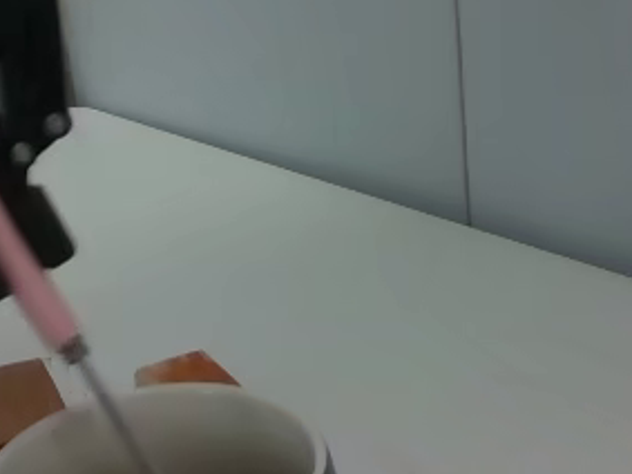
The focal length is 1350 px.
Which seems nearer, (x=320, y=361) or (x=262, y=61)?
(x=320, y=361)

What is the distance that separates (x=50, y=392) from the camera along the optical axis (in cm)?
47.8

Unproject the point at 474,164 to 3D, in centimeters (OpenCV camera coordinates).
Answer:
(8.1, -3.7, 69.0)

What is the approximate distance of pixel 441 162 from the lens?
709 millimetres

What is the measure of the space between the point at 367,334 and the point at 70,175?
31.8 centimetres

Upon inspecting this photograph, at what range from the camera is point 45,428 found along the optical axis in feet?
1.04

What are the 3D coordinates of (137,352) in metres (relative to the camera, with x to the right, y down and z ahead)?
(-0.076, 0.049, 0.581)

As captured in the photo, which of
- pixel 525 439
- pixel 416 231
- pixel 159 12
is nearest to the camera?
pixel 525 439

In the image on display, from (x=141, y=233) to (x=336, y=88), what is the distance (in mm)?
138

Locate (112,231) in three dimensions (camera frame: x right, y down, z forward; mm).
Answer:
(-110, -3, 731)

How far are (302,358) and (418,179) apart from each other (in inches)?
7.56

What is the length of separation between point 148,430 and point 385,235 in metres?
0.38

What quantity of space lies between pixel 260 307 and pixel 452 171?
0.14 metres

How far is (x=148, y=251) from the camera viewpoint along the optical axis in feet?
2.29

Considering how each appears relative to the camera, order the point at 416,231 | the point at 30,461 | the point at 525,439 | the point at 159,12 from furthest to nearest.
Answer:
the point at 159,12 → the point at 416,231 → the point at 525,439 → the point at 30,461

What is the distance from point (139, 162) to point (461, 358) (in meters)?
0.36

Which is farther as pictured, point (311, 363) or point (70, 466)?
point (311, 363)

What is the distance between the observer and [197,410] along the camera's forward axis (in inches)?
13.03

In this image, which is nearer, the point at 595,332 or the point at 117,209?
the point at 595,332

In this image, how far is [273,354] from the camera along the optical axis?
57.2cm

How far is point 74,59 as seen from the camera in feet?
3.26

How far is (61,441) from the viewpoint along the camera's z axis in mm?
320

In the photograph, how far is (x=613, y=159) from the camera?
0.62 meters
